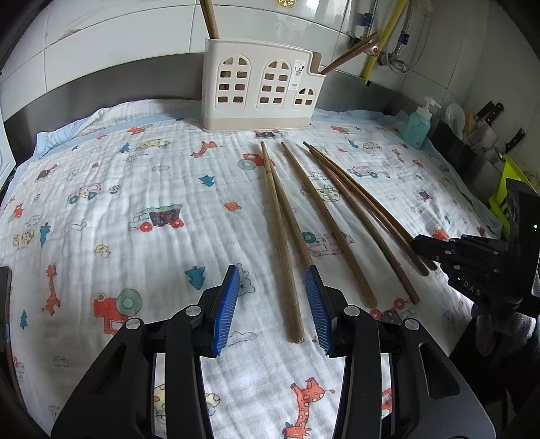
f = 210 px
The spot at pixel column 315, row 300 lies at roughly 3.8 inches from the camera.
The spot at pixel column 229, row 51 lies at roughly 7.7 inches from the camera.
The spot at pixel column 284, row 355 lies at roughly 4.5 inches from the camera.
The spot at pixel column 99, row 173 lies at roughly 7.4 inches from the camera.
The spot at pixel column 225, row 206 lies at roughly 7.5 inches from the camera.
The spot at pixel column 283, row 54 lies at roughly 8.6 inches from the camera.
